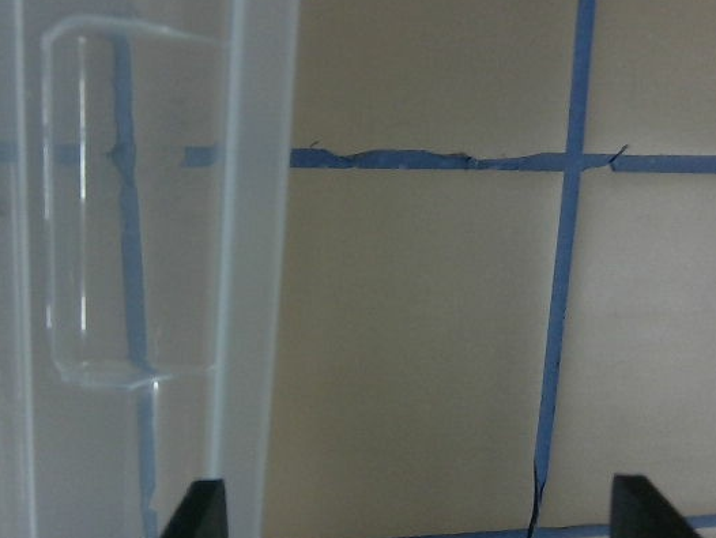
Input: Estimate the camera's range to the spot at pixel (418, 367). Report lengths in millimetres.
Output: 368 mm.
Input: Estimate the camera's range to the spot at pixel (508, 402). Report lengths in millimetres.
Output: 380 mm.
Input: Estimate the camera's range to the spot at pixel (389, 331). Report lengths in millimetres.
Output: 361 mm.
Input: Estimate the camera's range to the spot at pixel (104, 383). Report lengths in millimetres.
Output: 351 mm.
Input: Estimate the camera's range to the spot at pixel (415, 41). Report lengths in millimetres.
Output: 323 mm.
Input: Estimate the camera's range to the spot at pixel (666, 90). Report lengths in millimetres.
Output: 343 mm.
